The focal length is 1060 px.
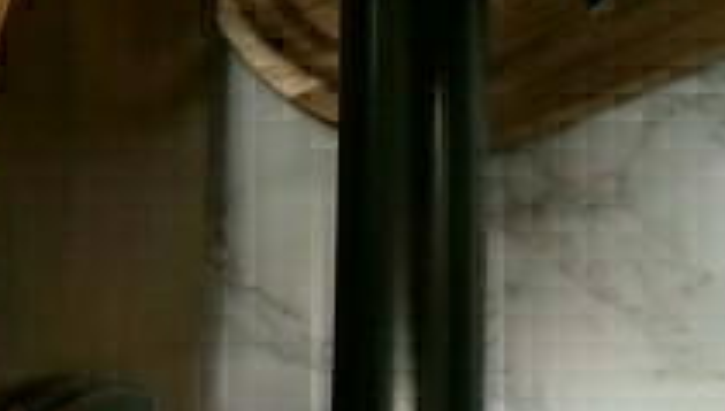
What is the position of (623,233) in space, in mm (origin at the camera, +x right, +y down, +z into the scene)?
(54, 6, 221)

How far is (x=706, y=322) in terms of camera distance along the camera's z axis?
0.217m

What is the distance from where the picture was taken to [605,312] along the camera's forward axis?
22.1 centimetres

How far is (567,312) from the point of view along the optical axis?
22.2cm

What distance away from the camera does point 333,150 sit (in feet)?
0.769

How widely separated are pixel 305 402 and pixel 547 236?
0.063 metres

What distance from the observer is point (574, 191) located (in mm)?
224

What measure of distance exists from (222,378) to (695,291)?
10.3 centimetres

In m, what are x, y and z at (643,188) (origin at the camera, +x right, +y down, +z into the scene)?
(0.058, -0.004, 0.221)

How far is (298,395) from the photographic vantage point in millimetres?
233

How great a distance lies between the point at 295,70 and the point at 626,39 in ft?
0.222

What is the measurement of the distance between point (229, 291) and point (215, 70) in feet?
0.165

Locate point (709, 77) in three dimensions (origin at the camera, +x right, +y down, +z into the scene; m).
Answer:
(0.072, -0.027, 0.220)

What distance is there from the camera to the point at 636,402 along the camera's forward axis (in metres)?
0.218

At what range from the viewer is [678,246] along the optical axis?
0.219m

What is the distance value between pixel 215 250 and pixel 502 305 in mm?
65

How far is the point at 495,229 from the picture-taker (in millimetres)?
226
